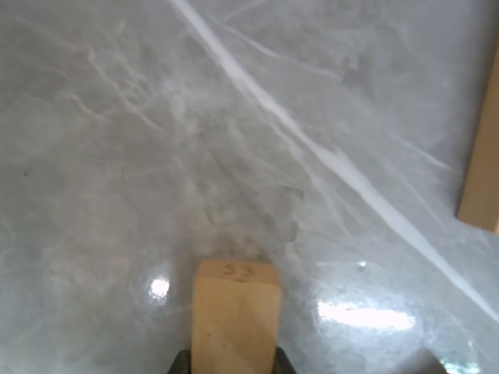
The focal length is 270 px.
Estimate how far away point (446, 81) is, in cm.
7.6
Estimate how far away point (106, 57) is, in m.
0.079
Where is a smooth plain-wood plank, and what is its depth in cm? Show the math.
Location: (236, 290)
Endpoints: (192, 358), (273, 360)
Apparent size = √((273 - 192)² + (360 - 358)²) = 81 px
True size ≈ 2.5 cm
Distance from the camera = focal length × true size / apparent size = 270 × 2.5 / 81 = 8.3 cm
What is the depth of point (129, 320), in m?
0.097
